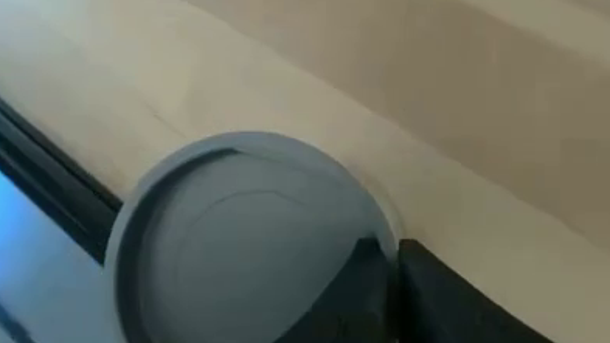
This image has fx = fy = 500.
Query: Judge whether the can at (228,247) lies more than 25 cm away from the camera. Write 1 for yes and 0 for no.
Result: 0
Query: Now find how far point (126,179) is from the can at (228,247). I need it in cm. Round it. Digits only.
Result: 15
Query: Order point (385,92) and point (603,38) by distance to the camera: which is closest?
Result: point (603,38)
Query: Work out how far point (232,152) is from the camera's viewpoint. I need it in cm. Round it. Digits only.
Result: 12
Query: Let me know whether point (534,8) is farther from the camera than 9 cm. Write 1 for yes and 0 for no.
Result: 1
